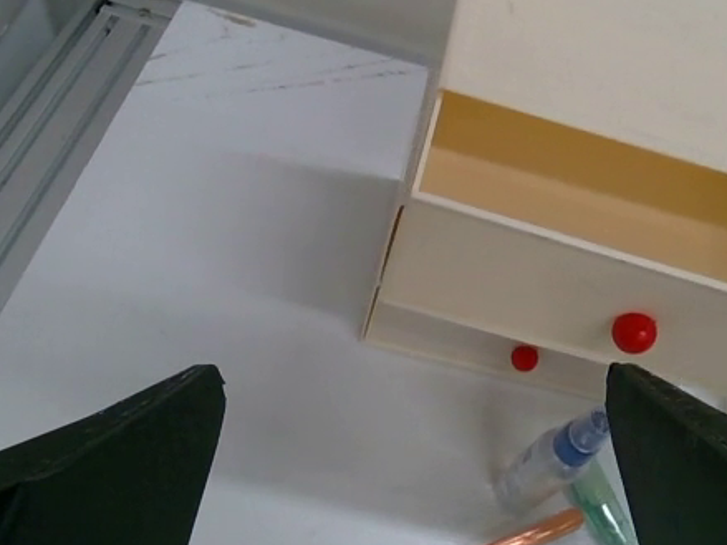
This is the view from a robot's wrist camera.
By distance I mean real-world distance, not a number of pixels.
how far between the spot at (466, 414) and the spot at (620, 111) 24.5 centimeters or so.
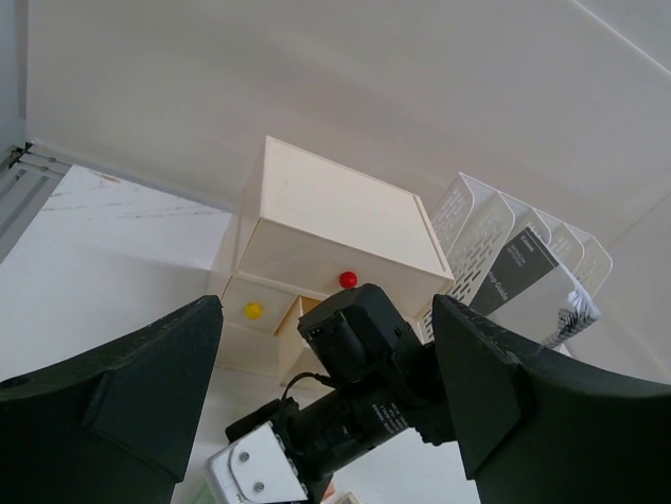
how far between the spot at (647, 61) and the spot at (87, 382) 89.8 centimeters or so.
